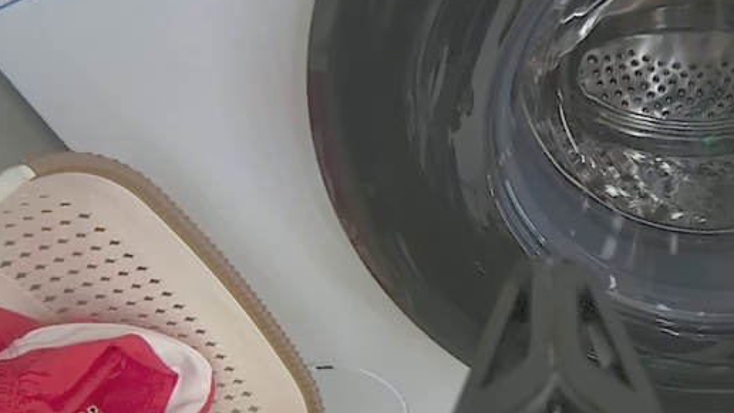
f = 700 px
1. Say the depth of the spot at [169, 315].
21.2 in
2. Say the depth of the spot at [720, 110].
16.3 in
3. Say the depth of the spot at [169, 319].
21.3 in
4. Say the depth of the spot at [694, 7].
14.6 in
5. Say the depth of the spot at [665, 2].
14.7 in
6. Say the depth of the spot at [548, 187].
18.6 in
